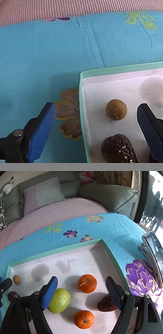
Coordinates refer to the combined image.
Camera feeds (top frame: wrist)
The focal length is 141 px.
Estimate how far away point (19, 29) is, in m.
0.258
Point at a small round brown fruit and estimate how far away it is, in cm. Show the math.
Pixel: (116, 109)
Opposite edges: (105, 109), (127, 109)
Apparent span = 127 − 105 = 22 px
True span ≈ 2.6 cm
Distance = focal length × true span ÷ apparent span = 141 × 2.6 ÷ 22 = 16.7 cm
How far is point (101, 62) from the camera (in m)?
0.222
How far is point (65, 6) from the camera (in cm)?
32.9
